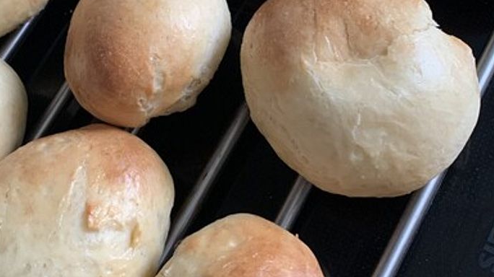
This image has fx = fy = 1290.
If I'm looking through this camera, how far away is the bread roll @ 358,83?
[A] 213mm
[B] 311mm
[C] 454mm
C
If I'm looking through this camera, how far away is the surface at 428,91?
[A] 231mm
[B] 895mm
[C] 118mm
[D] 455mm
D
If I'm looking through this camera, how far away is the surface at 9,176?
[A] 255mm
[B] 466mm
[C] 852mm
B
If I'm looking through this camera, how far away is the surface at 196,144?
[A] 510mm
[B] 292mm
A
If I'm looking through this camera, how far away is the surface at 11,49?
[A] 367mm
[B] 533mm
B
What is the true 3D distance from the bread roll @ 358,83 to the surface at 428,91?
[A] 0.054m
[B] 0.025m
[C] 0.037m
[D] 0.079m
B
